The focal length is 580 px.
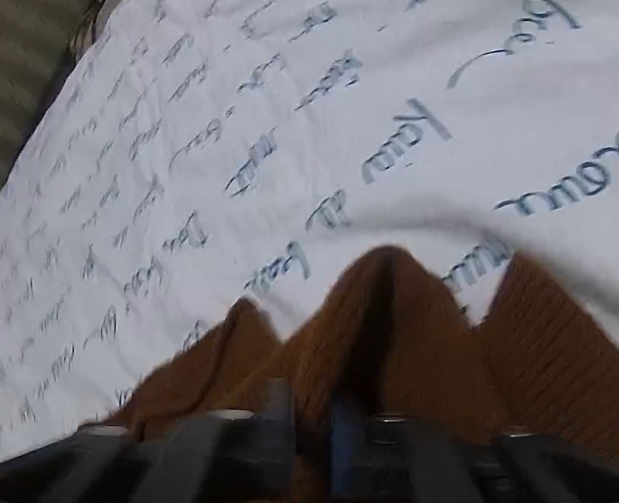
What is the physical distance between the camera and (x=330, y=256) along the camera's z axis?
0.21 m

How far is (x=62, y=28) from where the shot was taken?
3.690ft

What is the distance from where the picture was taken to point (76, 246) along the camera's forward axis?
437 mm

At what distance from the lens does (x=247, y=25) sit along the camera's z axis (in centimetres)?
34.2

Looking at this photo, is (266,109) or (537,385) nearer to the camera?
(537,385)

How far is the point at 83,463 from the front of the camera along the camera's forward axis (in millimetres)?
76

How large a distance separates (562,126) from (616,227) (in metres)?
0.04

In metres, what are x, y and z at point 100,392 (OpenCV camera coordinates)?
(-0.127, 0.085, 0.326)

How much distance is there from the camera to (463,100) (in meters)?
0.18

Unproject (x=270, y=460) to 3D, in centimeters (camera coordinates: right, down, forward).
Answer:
(-0.6, 3.4, 8.8)

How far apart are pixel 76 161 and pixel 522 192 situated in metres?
0.46

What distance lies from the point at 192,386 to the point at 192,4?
1.051 feet

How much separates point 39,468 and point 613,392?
0.12m

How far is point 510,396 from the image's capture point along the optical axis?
126mm

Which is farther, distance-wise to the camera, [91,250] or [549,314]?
[91,250]

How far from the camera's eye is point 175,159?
353mm

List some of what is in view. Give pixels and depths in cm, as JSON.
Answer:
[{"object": "knit", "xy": [389, 342], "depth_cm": 13.5}]
